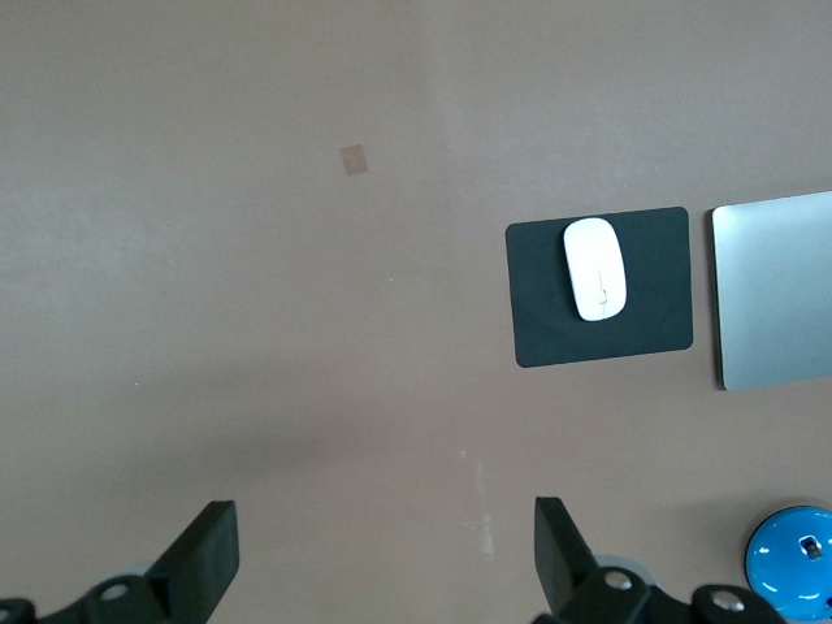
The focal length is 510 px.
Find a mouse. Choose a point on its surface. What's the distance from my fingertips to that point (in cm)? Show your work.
Where the fingertips would meet: at (388, 508), depth ≈ 16.4 cm
Mouse: at (590, 241), depth ≈ 54.5 cm
Ahead = object depth − fingertip depth = 54.5 − 16.4 = 38.1 cm
Right of the fingertips ≈ 19.5 cm
Down from the fingertips ≈ -14.5 cm
Total distance = √(ahead² + right² + down²) = √(38.1² + 19.5² + (-14.5)²) = 45.2 cm
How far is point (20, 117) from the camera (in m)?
0.516
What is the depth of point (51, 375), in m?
0.555
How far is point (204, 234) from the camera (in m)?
0.540
